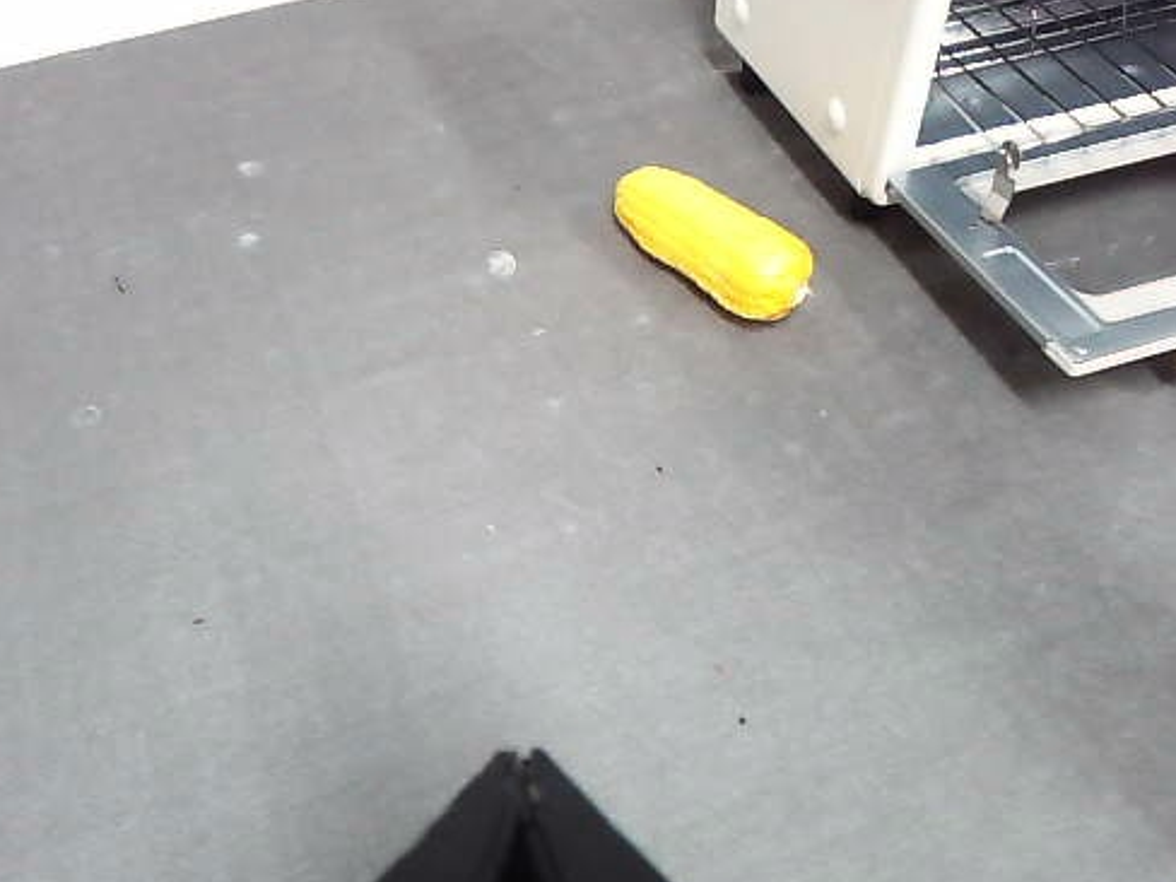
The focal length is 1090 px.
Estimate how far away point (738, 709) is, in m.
0.425
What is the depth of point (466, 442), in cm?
52.2
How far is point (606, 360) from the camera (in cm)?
55.0
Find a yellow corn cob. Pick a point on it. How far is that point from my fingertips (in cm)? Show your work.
Where the fingertips would meet: pixel (528, 828), depth ≈ 12.3 cm
Yellow corn cob: pixel (745, 261), depth ≈ 53.5 cm
Ahead = object depth − fingertip depth = 53.5 − 12.3 = 41.2 cm
Right of the fingertips ≈ 10.9 cm
Down from the fingertips ≈ -17.8 cm
Distance = √(ahead² + right² + down²) = √(41.2² + 10.9² + (-17.8)²) = 46.2 cm
